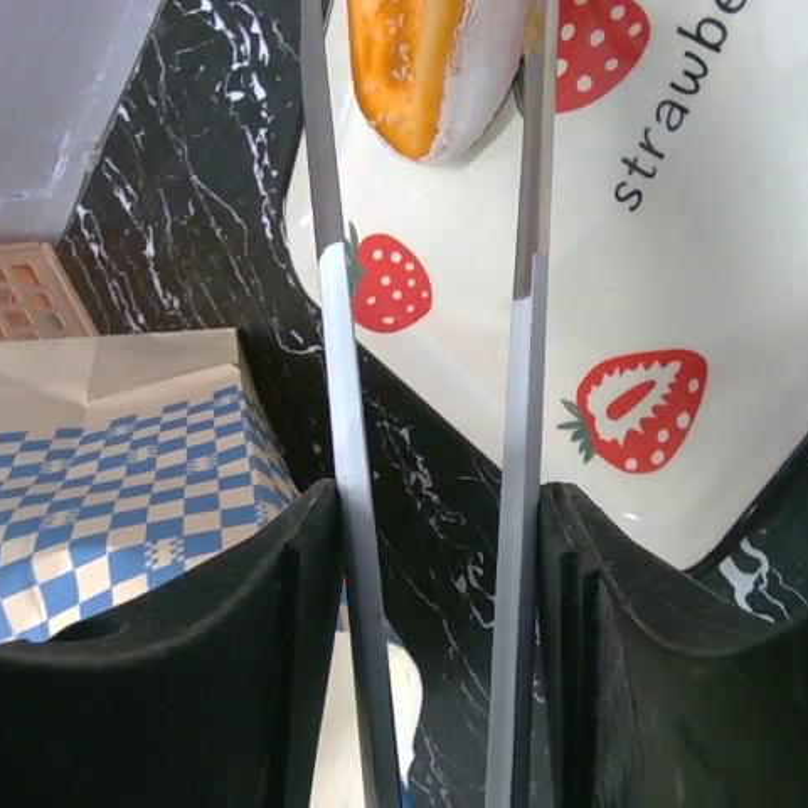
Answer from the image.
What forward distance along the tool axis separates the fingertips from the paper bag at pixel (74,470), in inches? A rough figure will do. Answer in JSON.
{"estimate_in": 4}
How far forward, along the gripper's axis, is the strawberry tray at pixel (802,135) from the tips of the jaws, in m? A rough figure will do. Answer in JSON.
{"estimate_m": 0.12}
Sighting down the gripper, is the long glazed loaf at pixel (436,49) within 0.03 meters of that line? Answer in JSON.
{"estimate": true}
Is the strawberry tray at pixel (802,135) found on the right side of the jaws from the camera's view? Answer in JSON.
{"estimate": true}
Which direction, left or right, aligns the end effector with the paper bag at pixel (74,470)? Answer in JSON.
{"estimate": "left"}
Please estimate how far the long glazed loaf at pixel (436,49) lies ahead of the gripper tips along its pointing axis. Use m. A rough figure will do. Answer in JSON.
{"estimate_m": 0.17}
